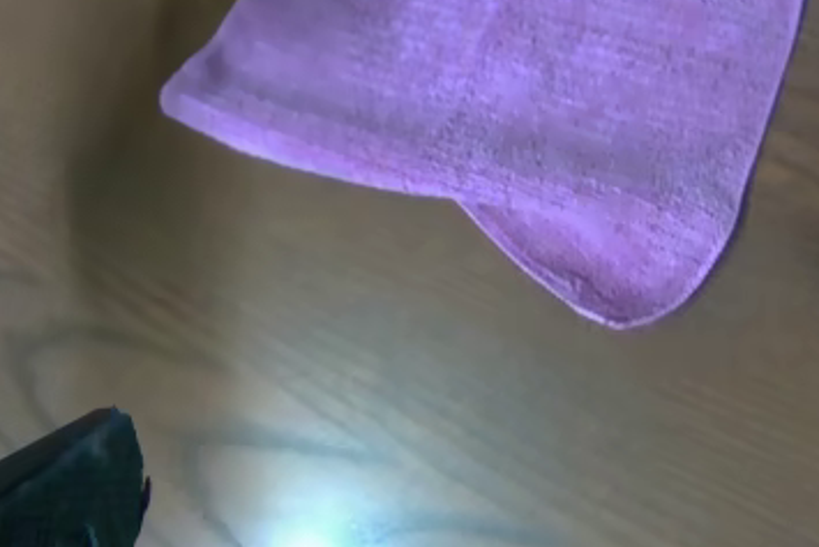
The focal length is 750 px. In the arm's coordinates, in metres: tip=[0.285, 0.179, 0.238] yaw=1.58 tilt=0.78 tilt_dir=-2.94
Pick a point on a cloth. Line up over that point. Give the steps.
Cloth: pixel (501, 45)
Spot straight below the gripper: (599, 458)
Gap right in the picture: about -0.043 m
Gap up in the picture: about 0.203 m
Picture right, in the arm's axes = (cos(yaw), sin(yaw)) = (cos(1.58), sin(1.58)) = (-0.009, 1.000)
Picture up, in the arm's axes = (-sin(yaw), cos(yaw)) = (-1.000, -0.009)
Move = gap right * picture right + gap up * picture up = -0.043 * (-0.009, 1.000) + 0.203 * (-1.000, -0.009) = (-0.203, -0.045) m
Target = tip + move = (0.285, 0.179) + (-0.203, -0.045) = (0.082, 0.134) m
Length of the move = sqrt((-0.203)^2 + (-0.045)^2) = 0.208 m
Lined up before moving (within 0.02 m)? 0.208 >= 0.02, so no
